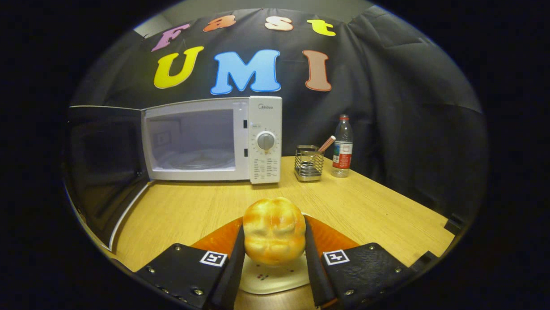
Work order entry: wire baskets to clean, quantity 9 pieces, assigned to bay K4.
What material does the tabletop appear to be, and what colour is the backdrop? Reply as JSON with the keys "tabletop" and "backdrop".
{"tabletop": "wood", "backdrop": "black"}
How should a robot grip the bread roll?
It should close its fingers gently on both sides so the roll isn't squashed.
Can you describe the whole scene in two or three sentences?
A gripper's two fingers are positioned around a golden bread roll at the front of a wooden table. Behind it are a white microwave with its door open, a small metal basket and a clear bottle with a red label. Colourful letters spelling "Fast UMI" are fixed to a dark curtain at the back.
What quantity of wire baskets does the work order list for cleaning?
The work order lists 9 pieces.
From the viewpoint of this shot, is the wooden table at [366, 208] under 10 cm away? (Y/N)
N
